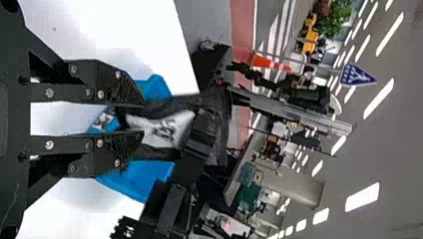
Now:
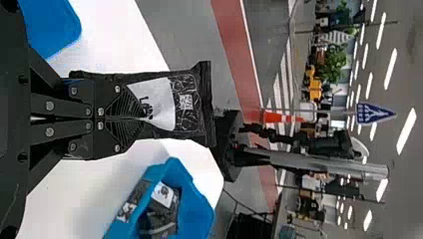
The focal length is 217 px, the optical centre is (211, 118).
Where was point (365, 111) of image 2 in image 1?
[351, 72]
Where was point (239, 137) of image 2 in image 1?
[225, 75]
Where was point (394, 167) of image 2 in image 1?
[356, 129]
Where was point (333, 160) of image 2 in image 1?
[308, 113]
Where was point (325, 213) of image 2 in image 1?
[284, 157]
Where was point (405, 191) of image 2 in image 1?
[356, 150]
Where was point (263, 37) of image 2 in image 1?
out of view
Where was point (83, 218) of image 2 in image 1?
[55, 120]
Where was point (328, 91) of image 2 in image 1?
[322, 46]
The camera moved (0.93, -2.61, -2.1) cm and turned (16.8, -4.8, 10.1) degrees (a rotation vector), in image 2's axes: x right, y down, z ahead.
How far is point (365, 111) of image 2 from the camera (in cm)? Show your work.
Same point in image 1: (351, 72)
Lens distortion: small
With the camera's turn undone = (351, 72) rotated by (-16.8, 4.8, -10.1) degrees = (367, 109)
Disparity in x = 367 - 365 = 2 px, too small to triangulate
Depth ≈ 331.8 cm
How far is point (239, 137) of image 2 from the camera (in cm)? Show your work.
Same point in image 1: (225, 75)
Lens distortion: small
With the camera's turn undone = (225, 75) rotated by (-16.8, 4.8, -10.1) degrees = (241, 135)
Disparity in x = 241 - 239 = 2 px, too small to triangulate
Depth ≈ 214.8 cm
